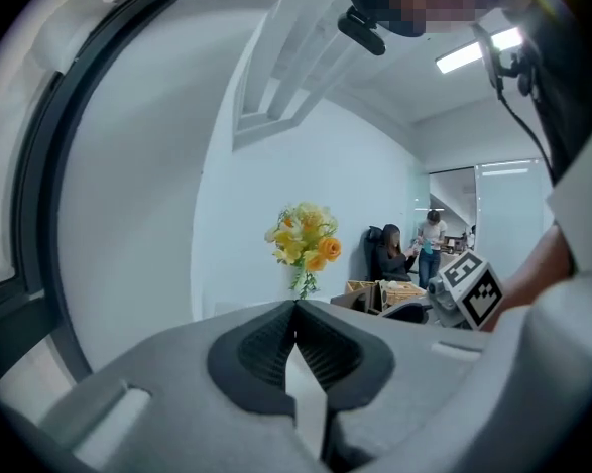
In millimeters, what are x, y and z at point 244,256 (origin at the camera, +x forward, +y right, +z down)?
(1171, -407, 162)

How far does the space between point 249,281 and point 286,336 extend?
3.954 feet

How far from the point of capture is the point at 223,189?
1.058m

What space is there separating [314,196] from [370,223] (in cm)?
84.6

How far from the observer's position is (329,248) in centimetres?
24.1

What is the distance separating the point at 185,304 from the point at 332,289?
62.19 inches

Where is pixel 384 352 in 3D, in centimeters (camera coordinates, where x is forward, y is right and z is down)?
(4.9, 3.6, 4.8)

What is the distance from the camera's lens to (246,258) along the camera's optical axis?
1.178 m

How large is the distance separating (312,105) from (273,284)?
1.512 meters

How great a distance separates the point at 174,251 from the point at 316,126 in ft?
5.405

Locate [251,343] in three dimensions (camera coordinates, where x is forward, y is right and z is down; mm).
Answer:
(63, -21, 51)

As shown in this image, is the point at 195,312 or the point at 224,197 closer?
the point at 195,312

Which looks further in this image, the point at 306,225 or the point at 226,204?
the point at 226,204

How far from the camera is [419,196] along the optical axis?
7.368 feet

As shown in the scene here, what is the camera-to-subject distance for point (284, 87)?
772 millimetres

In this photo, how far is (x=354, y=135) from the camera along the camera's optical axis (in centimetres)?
152.5

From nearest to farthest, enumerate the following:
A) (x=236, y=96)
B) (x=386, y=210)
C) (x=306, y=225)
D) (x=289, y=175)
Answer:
1. (x=306, y=225)
2. (x=236, y=96)
3. (x=289, y=175)
4. (x=386, y=210)

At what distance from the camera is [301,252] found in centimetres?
28.9

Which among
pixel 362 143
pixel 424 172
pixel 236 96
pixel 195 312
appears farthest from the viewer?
pixel 424 172

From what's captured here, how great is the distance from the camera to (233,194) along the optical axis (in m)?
1.094

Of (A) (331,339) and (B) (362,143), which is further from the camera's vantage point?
(B) (362,143)

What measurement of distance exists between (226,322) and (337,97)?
2231 mm

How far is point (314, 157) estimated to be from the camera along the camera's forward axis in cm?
134.1
